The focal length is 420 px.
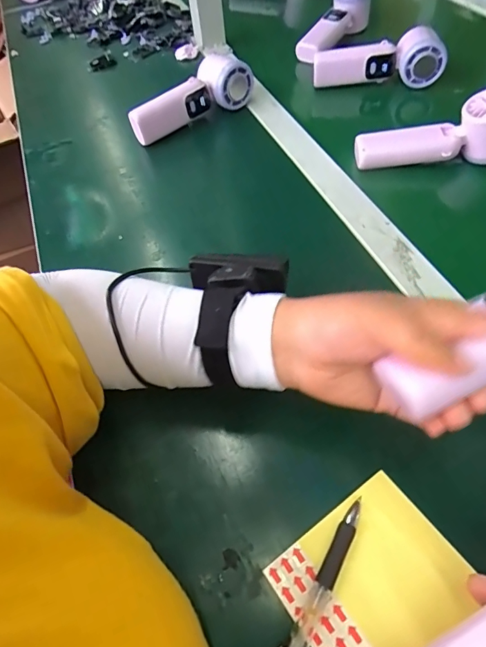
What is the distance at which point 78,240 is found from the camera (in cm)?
44.5

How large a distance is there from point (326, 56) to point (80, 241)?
1.303ft

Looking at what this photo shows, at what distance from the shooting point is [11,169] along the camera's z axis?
3.112 feet

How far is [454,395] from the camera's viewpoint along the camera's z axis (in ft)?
0.683

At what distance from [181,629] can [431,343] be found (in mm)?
182

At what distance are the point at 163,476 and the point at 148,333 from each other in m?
0.102

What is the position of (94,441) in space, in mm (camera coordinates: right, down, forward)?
(-107, 84, 304)

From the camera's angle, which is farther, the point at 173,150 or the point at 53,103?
the point at 53,103

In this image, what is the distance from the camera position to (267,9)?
0.832m

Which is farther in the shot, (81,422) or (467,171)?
(467,171)

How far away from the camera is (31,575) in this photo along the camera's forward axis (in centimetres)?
16.9

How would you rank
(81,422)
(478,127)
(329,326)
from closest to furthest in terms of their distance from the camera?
1. (329,326)
2. (81,422)
3. (478,127)

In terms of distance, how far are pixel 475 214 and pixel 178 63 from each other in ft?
1.618

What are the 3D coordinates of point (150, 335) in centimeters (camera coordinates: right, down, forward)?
(-6.0, 0.8, 27.6)

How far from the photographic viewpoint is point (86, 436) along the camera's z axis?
0.958 feet

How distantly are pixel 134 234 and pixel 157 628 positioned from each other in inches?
13.98

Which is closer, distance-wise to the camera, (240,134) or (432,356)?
(432,356)

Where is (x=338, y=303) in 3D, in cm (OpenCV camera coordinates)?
(5.4, -1.1, 23.9)

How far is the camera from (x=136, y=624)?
0.614 ft

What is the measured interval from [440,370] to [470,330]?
28 mm

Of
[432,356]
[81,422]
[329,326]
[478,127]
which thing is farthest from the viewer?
[478,127]

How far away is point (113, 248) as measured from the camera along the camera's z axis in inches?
17.99

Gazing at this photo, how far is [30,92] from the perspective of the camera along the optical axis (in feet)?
2.424
